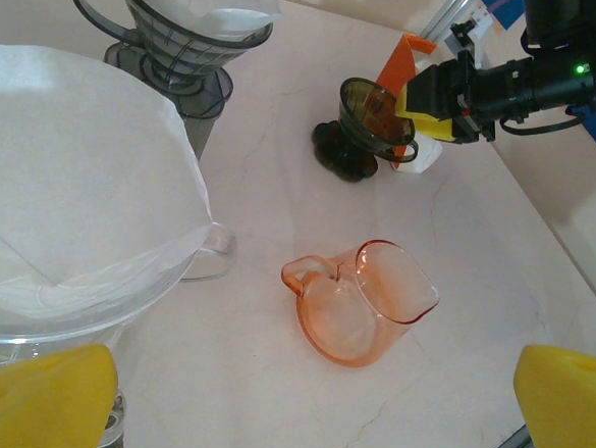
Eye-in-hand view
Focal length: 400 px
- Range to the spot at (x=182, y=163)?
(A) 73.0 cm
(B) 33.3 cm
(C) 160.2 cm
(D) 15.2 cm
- D
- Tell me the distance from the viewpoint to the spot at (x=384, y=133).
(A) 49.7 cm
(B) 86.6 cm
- A
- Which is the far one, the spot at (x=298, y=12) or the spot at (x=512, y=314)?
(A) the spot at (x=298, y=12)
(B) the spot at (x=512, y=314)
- A
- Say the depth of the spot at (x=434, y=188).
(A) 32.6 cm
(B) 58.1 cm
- B
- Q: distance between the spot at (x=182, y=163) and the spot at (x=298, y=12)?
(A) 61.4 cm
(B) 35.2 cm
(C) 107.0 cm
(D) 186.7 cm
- A
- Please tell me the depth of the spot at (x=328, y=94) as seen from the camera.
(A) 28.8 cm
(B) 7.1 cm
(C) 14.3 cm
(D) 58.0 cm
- D
